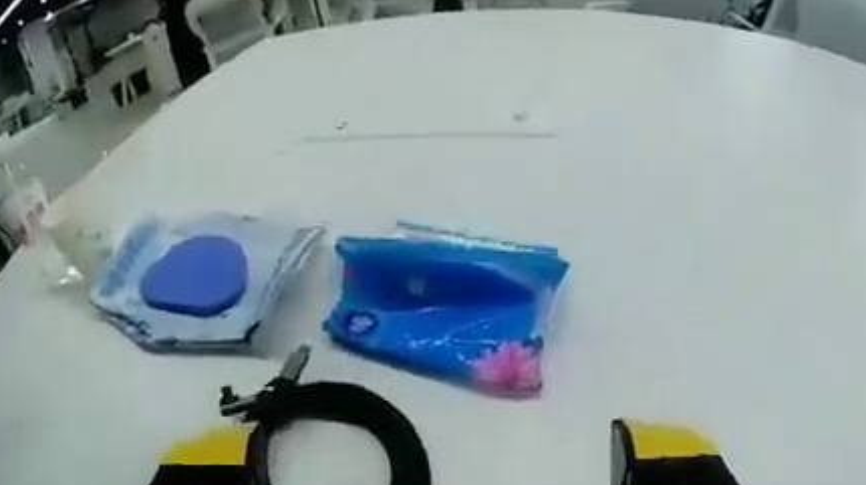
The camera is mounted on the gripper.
Would pushing the bright blue tissue pack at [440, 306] away from the blue disc send it rightward in this image?
yes
Suppose someone rolled the blue disc directly at the bright blue tissue pack. Would it head toward the right or left of the photo?
right
